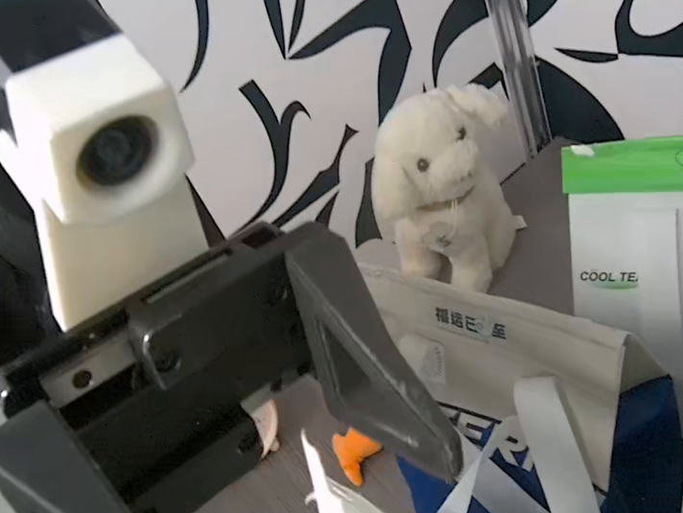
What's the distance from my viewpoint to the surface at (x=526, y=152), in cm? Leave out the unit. 97.2
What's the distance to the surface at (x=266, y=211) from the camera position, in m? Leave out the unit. 0.803
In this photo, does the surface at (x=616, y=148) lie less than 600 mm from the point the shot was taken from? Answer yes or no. yes
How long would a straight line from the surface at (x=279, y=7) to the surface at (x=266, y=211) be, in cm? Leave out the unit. 21.6
